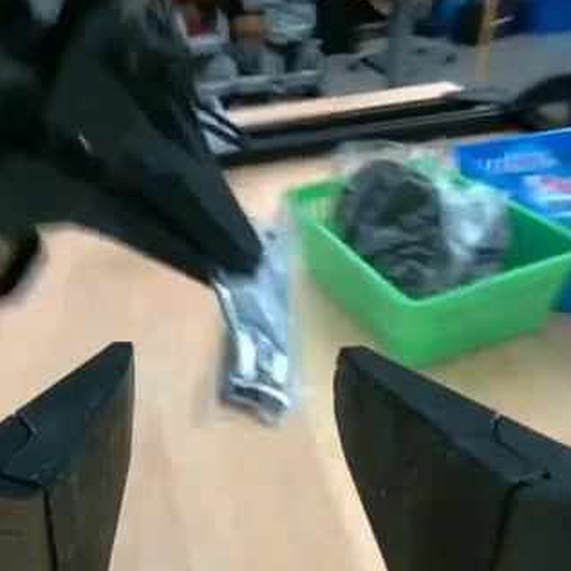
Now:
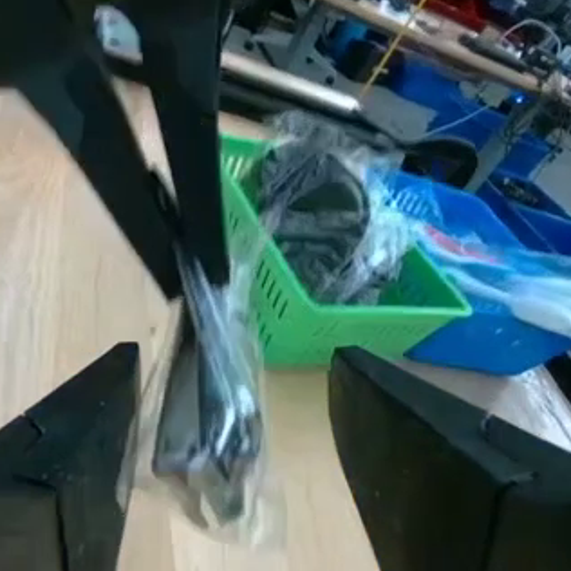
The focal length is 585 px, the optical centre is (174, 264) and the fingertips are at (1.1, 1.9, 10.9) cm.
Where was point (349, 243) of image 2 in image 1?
[434, 233]
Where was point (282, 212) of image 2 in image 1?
[369, 233]
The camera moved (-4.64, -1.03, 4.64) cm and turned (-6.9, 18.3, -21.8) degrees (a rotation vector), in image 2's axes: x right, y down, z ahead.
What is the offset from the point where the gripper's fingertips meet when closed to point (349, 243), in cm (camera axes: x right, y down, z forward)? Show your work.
Match in image 1: (434, 233)
Lens distortion: small
With the camera's turn undone = (434, 233) rotated by (6.9, -18.3, 21.8) degrees = (243, 226)
Disparity in x = 243 − 349 = -106 px
Pixels from centre = 243 − 174 = 69 px
Depth = (focal length × move right − pixels from centre × move ahead) / disparity = (585 × (-4.64) − 69 × 4.64) / (-106) = (-2714.4 − 320.16) / (-106) = -3034.56 / (-106) = 28.6 cm
Right of the camera = (x − centre x) × depth / focal length = (349 − 174) × 28.6 / 585 = 8.6 cm
Down from the camera = (y − centre y) × depth / focal length = (243 − 264) × 28.6 / 585 = -1.0 cm
From the fingertips = (right, down, depth) − fingertips = (8.6, -1.0, 28.6) − (1.1, 1.9, 10.9) = (7.5, -2.9, 17.7) cm
Between the fingers? no
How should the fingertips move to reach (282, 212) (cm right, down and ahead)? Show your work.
Match in image 1: (369, 233)
Lens distortion: small
With the camera's turn undone = (369, 233) rotated by (6.9, -18.3, 21.8) degrees = (191, 204)
Disparity in x = 191 − 282 = -91 px
Pixels from centre = 191 − 174 = 17 px
Depth = (focal length × move right − pixels from centre × move ahead) / disparity = (585 × (-4.64) − 17 × 4.64) / (-91) = (-2714.4 − 78.88) / (-91) = -2793.28 / (-91) = 30.7 cm
Right of the camera = (x − centre x) × depth / focal length = (282 − 174) × 30.7 / 585 = 5.7 cm
Down from the camera = (y − centre y) × depth / focal length = (212 − 264) × 30.7 / 585 = -2.7 cm
From the fingertips = (right, down, depth) − fingertips = (5.7, -2.7, 30.7) − (1.1, 1.9, 10.9) = (4.6, -4.6, 19.8) cm
Between the fingers? no
